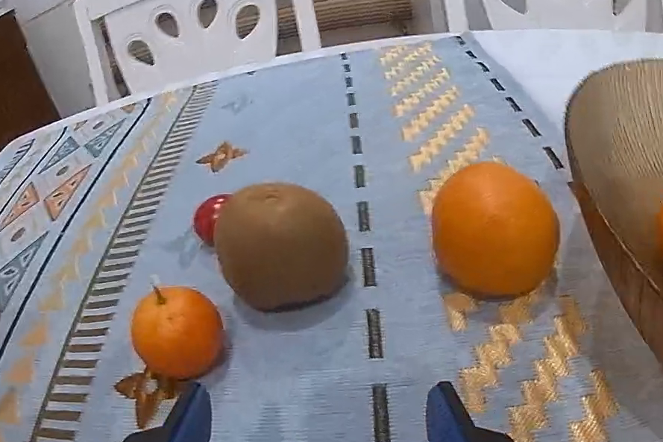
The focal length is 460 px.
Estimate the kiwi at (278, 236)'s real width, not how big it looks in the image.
5.7 cm

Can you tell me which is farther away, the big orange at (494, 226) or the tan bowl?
the tan bowl

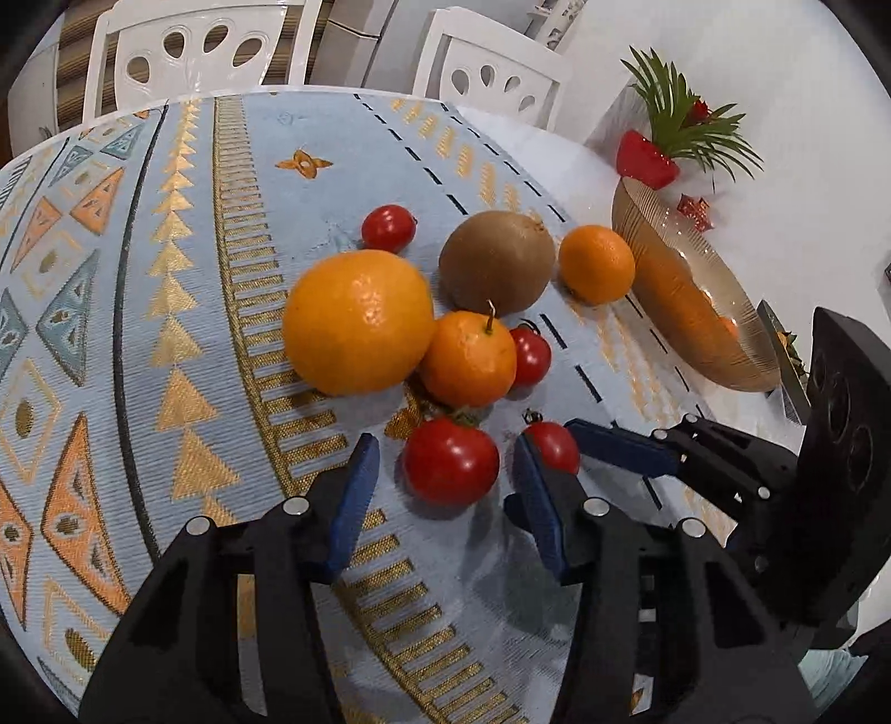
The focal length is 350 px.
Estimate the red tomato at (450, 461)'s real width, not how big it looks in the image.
3.3 cm

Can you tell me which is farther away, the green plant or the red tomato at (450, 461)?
the green plant

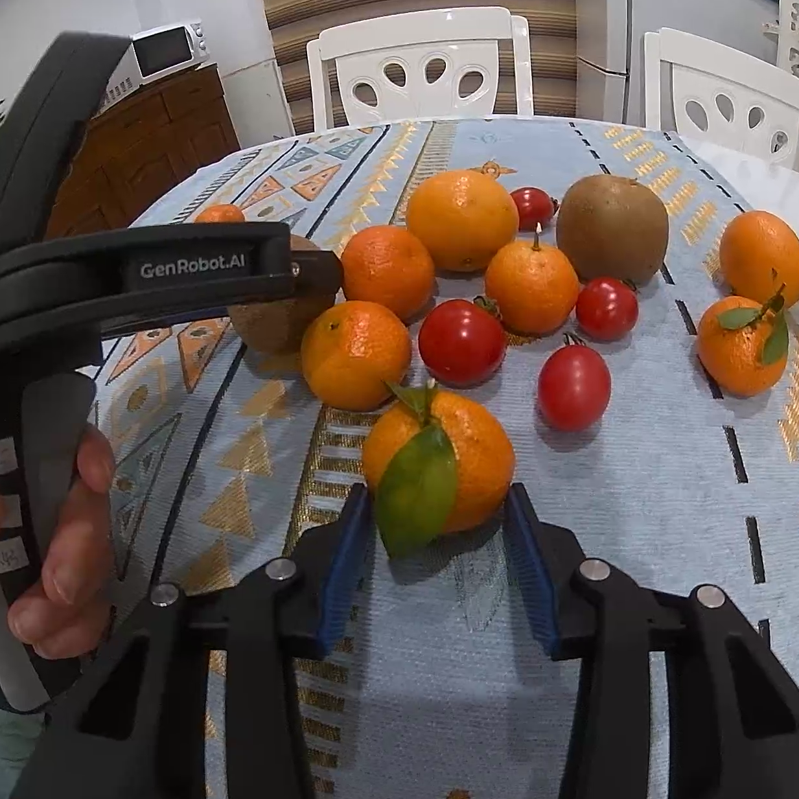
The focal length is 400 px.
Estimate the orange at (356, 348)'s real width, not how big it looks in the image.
4.2 cm

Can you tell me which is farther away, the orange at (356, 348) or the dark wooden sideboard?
the dark wooden sideboard

